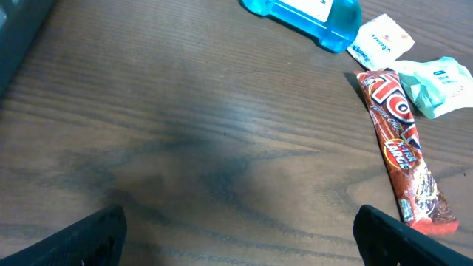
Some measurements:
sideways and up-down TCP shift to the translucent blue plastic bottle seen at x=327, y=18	0.096 metres to the right and 0.070 metres up
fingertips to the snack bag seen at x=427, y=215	0.213 metres
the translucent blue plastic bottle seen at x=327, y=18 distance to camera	0.255 metres
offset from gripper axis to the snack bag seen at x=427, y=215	0.172 metres to the right and 0.089 metres down
